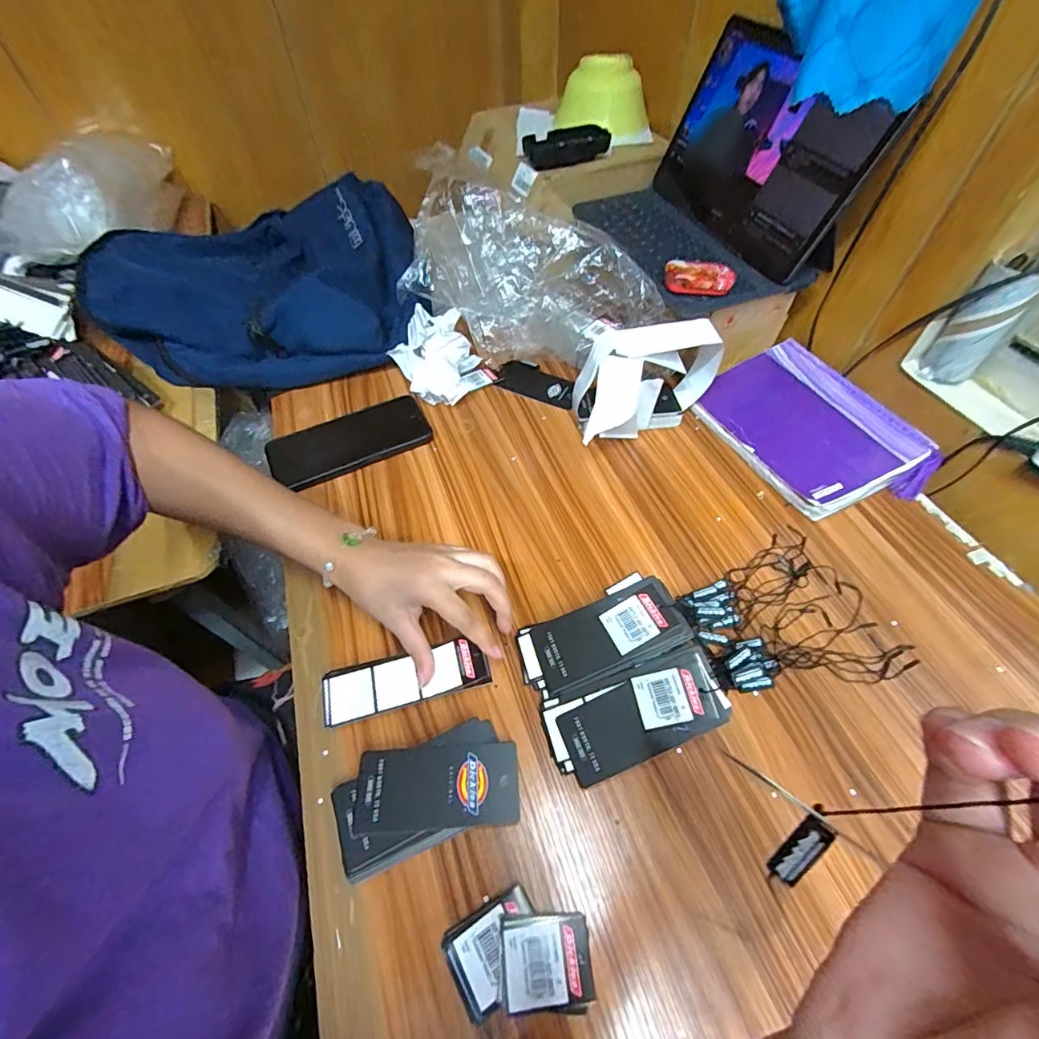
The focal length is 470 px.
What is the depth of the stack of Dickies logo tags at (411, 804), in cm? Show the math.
Edge pixels: (336, 825), (517, 756)
Physical size across the line of sight ≈ 13.2 cm
Size in the image = sqrt((517 - 336)^2 + (825 - 756)^2) = 194 px
Distance = focal length * physical size / size in the image = 470 * 13.2 / 194 = 32.0 cm
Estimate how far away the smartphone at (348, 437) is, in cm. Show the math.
Edge pixels: (269, 470), (426, 418)
Physical size across the line of sight ≈ 18.2 cm
Size in the image = sqrt((426 - 269)^2 + (470 - 418)^2) = 165 px
Distance = focal length * physical size / size in the image = 470 * 18.2 / 165 = 51.8 cm
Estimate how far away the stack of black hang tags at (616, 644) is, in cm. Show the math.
Edge pixels: (524, 677), (681, 611)
Physical size across the line of sight ≈ 13.1 cm
Size in the image = sqrt((681 - 524)^2 + (677 - 611)^2) = 170 px
Distance = focal length * physical size / size in the image = 470 * 13.1 / 170 = 36.2 cm
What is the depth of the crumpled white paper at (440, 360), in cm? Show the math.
Edge pixels: (449, 309), (449, 405)
Physical size across the line of sight ≈ 11.6 cm
Size in the image = 405 - 309 = 96 px
Distance = focal length * physical size / size in the image = 470 * 11.6 / 96 = 56.8 cm
